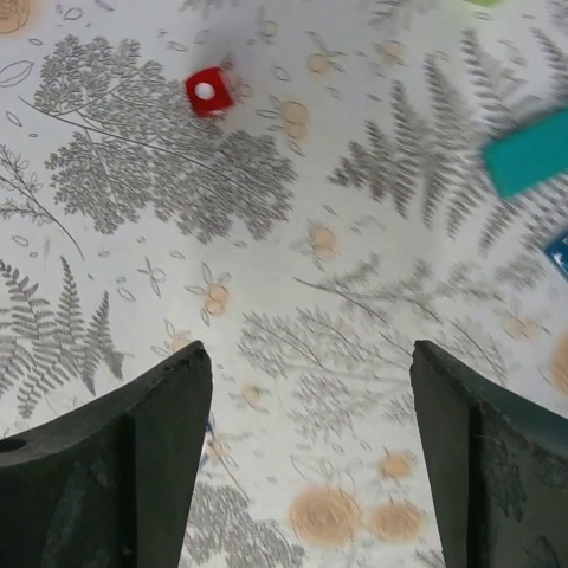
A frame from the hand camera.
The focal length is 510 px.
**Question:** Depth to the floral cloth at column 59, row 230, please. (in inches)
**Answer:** approx. 10.2 inches

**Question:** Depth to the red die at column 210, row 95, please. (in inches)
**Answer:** approx. 8.9 inches

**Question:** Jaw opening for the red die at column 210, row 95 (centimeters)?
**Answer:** approx. 1.7 centimeters

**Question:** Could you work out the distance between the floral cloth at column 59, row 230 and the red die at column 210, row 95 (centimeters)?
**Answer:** approx. 10.4 centimeters

